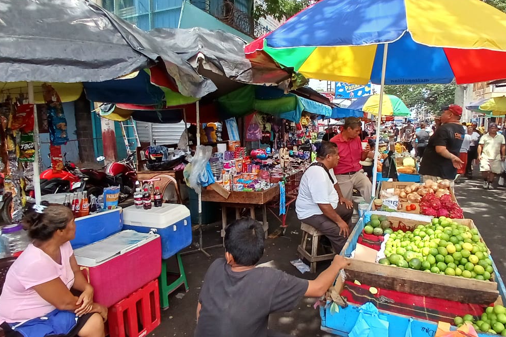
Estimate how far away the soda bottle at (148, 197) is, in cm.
378.0
